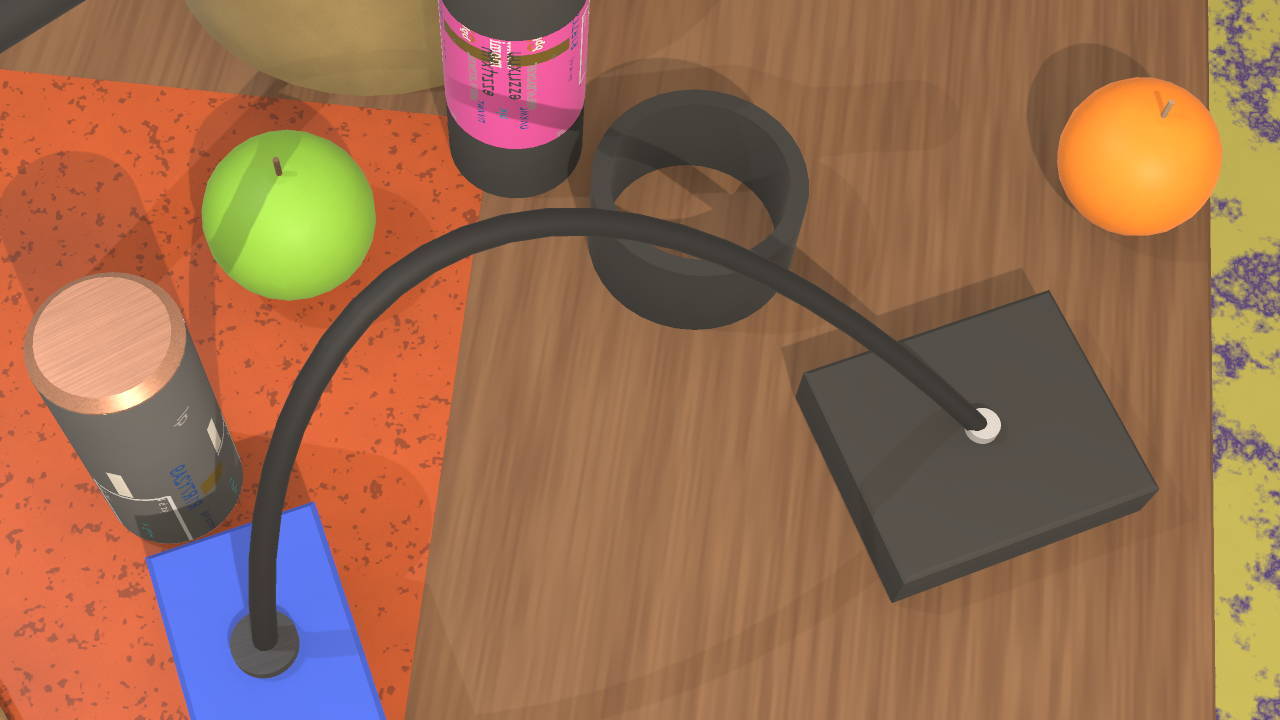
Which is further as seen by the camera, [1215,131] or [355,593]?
[1215,131]

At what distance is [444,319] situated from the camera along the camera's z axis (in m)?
0.718

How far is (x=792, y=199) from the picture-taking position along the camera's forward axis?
27.50 inches

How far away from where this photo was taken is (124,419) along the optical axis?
55.7 cm

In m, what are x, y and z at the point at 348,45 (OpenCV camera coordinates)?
(-0.127, -0.137, 0.730)

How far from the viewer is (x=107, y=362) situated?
55.4cm

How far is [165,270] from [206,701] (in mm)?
221

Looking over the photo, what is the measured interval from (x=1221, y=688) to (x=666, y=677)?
3.507 feet

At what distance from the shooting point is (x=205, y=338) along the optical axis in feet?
2.321

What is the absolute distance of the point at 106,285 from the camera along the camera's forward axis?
1.857ft

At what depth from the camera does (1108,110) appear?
0.716 meters

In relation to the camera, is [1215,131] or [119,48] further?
[119,48]

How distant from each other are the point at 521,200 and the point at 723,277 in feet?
0.373

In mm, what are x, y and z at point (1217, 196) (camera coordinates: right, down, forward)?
(621, -176, 1805)

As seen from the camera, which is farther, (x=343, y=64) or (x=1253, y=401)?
(x=1253, y=401)

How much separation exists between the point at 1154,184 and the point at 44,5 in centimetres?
45.0

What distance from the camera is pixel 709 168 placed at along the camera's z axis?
76.0cm

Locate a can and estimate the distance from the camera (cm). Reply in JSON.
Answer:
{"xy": [135, 404], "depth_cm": 55.2}
